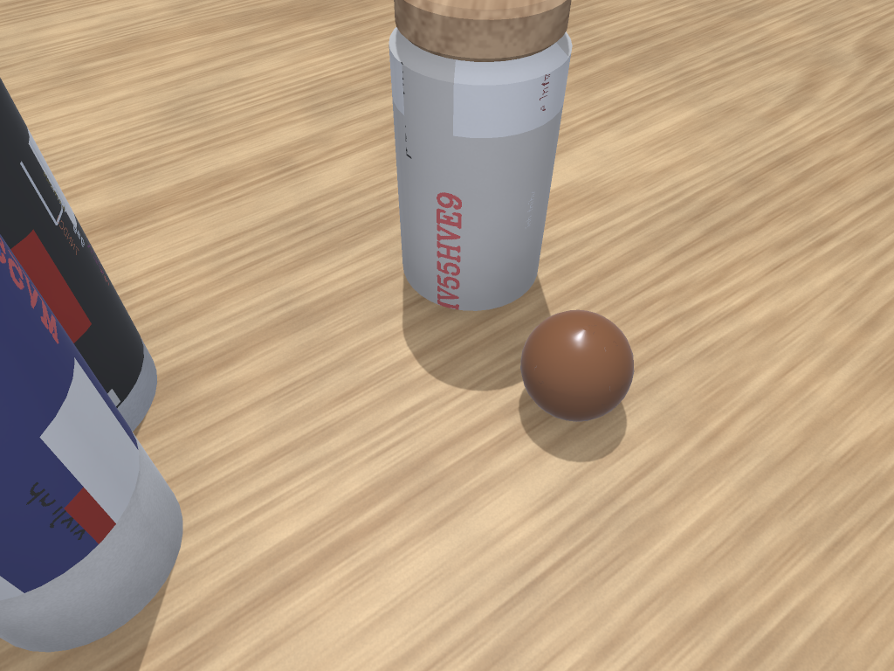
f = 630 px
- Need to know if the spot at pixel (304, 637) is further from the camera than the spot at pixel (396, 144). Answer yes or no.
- no
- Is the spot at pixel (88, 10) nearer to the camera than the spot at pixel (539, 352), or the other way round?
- The spot at pixel (539, 352) sits closer.
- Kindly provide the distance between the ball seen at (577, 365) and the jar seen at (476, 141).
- roughly 8.0 centimeters
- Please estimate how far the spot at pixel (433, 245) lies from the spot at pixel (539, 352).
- Roughly 6.1 centimeters in a straight line.
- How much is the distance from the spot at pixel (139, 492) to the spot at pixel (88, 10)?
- It comes to 45.5 centimeters.
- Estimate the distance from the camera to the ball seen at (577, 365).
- About 20.7 centimeters from the camera.
